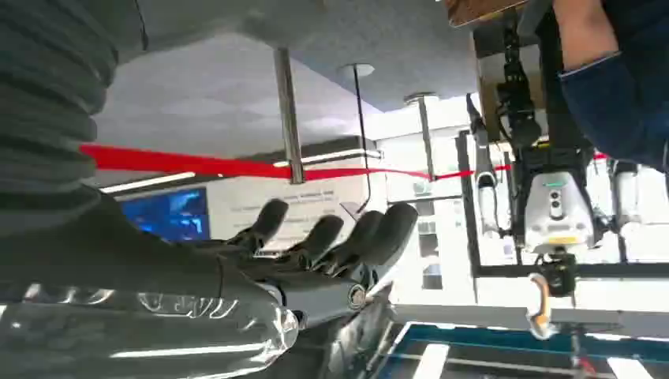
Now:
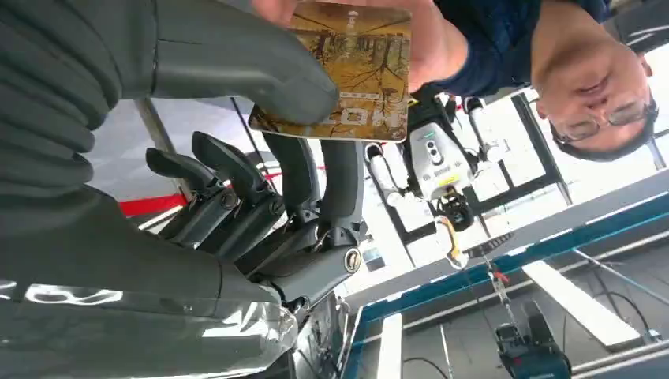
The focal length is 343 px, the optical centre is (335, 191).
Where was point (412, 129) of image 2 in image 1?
[539, 172]
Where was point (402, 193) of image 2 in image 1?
[502, 235]
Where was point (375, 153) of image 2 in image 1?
[487, 184]
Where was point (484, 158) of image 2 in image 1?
[616, 230]
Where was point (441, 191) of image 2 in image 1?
[548, 248]
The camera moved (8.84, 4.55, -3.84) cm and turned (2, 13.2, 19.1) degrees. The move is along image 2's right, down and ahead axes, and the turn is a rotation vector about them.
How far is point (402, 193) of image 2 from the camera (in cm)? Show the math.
Same point in image 1: (502, 235)
Lens distortion: small
Corrected for the turn = (502, 235) rotated by (-2, -13.2, -19.1) degrees = (421, 203)
Parallax in x = 421 − 402 = 19 px
Pixels from centre = 421 − 335 = 86 px
Depth = (focal length × move right − pixels from centre × move ahead) / parallax = (343 × 8.84 − 86 × (-3.84)) / 19 = (3032.12 − (-330.24)) / 19 = 3362.36 / 19 = 177.0 cm
